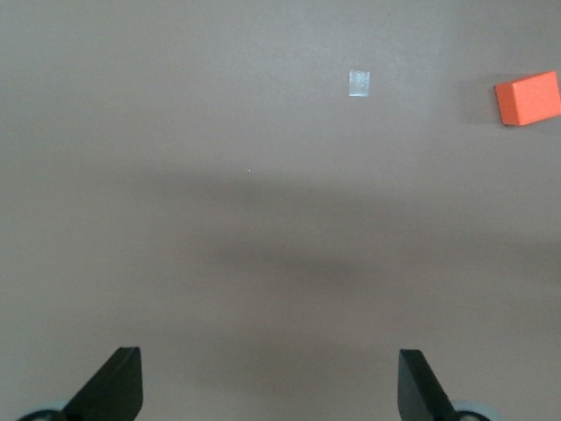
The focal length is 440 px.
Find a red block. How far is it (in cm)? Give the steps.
Pixel: (528, 99)
Edge pixels: (524, 78), (535, 121)
Size in the image = sqrt((535 - 524)^2 + (121 - 78)^2) = 44 px
True size ≈ 4.9 cm
Depth = focal length * true size / size in the image = 440 * 4.9 / 44 = 49.0 cm
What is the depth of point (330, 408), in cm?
61.0
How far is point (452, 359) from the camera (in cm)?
59.0
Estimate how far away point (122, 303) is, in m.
0.586
